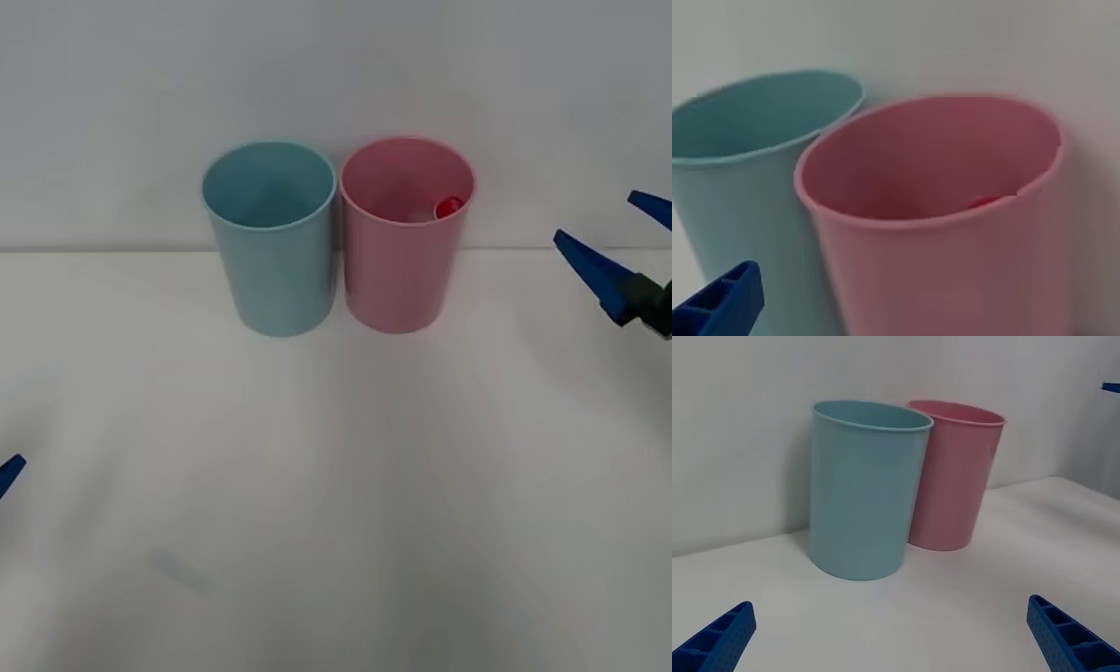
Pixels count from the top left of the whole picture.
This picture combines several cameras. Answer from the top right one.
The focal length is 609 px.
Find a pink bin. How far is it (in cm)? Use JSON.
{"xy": [946, 313], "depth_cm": 32.7}
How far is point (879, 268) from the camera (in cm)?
31.6
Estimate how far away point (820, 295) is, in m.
0.44
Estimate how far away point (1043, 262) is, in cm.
34.7
